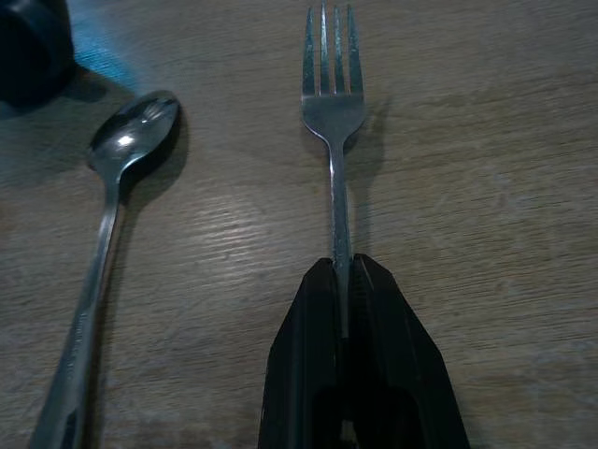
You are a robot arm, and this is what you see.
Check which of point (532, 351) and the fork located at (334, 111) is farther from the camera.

Farther: the fork located at (334, 111)

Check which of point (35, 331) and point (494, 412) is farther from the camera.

Farther: point (35, 331)

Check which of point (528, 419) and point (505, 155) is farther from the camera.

Farther: point (505, 155)

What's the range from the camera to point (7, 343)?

I'd say 4.4 in.

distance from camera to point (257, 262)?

Roughly 4.6 in from the viewpoint.

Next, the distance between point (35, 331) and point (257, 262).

roughly 2.7 in

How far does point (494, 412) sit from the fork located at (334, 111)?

~3.9 in

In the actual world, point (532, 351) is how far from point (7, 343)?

Approximately 5.8 in.

